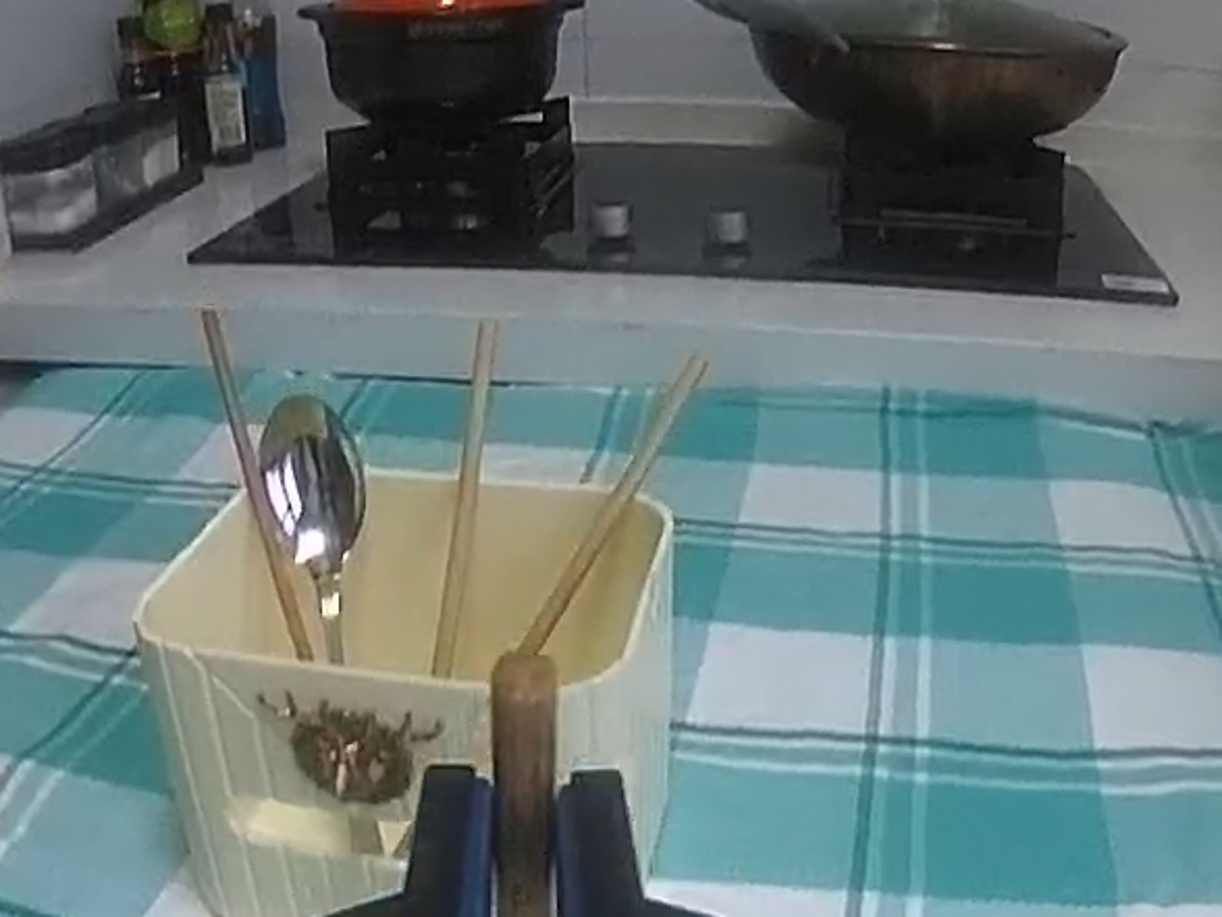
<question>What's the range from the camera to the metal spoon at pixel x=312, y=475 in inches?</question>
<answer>18.6 inches.</answer>
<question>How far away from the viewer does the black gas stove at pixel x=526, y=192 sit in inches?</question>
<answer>41.7 inches.</answer>
